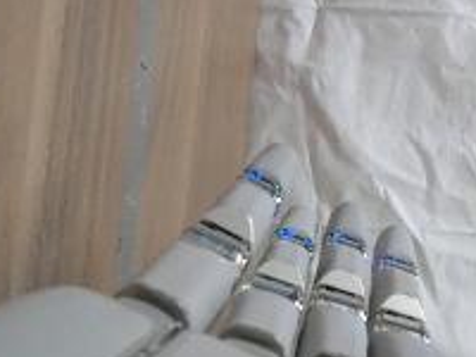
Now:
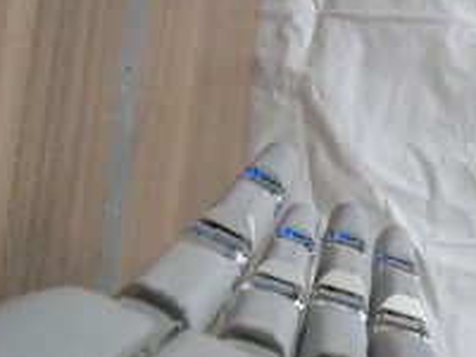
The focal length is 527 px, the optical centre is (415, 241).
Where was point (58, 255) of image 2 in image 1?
[83, 242]
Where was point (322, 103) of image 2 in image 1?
[323, 95]
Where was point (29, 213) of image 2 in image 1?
[60, 203]
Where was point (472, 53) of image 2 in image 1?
[469, 46]
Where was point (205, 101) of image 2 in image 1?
[212, 95]
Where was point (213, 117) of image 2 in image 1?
[218, 111]
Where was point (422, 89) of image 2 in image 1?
[420, 81]
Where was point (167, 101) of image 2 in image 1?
[178, 96]
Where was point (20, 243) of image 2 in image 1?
[52, 231]
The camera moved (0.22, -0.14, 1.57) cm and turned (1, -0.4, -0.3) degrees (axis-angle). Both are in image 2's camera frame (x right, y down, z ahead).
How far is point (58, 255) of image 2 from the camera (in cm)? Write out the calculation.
Match in image 1: (83, 242)
Lens distortion: small
With the camera's turn undone = (83, 242) rotated by (-1, 0.4, 0.3) degrees = (88, 249)
Shift in x = 88 - 58 = 30 px
Pixels from centre = 88 - 415 = -327 px
Depth = (focal length * move right - pixels from centre * move ahead) / shift = (527 * 0.22 - (-327) * 1.57) / 30 = (115.94 - (-513.39)) / 30 = 629.33 / 30 = 21.0 cm
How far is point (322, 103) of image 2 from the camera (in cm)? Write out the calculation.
Match in image 1: (323, 95)
Lens distortion: small, but non-square pixels can throw off triangulation
Depth ~ 50.3 cm
